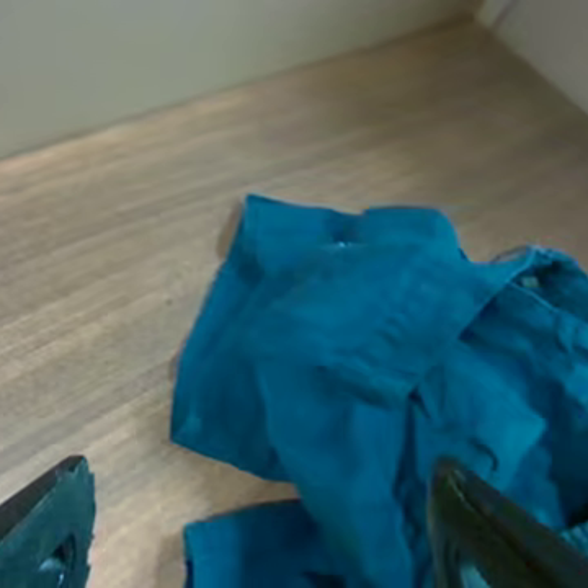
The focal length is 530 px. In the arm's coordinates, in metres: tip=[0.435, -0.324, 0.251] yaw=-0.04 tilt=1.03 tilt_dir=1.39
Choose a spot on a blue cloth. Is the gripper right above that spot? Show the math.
Blue cloth: pixel (383, 356)
Where the gripper would land: (163, 579)
Offset right in the picture ≈ 0.102 m
Offset up in the picture ≈ 0.105 m
Picture right, in the arm's axes = (cos(yaw), sin(yaw)) = (cos(-0.04), sin(-0.04)) = (0.999, -0.040)
Picture up, in the arm's axes = (-sin(yaw), cos(yaw)) = (0.040, 0.999)
Move = offset right × picture right + offset up × picture up = 0.102 × (0.999, -0.040) + 0.105 × (0.040, 0.999) = (0.106, 0.101) m
Goal = tip + move = (0.435, -0.324) + (0.106, 0.101) = (0.541, -0.223) m
Length of the move = √(0.106² + 0.101²) = 0.146 m
Lined up (within 0.02 m)? 0.146 ≥ 0.02, so no
